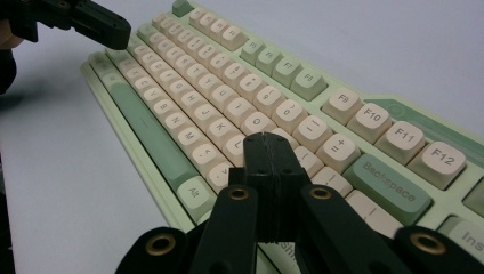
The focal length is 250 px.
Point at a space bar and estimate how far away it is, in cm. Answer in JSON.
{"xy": [170, 160], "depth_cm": 15.4}
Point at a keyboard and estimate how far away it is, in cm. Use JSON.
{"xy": [202, 86], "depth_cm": 18.7}
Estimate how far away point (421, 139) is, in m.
0.12
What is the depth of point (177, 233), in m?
0.06
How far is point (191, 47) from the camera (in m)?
0.22
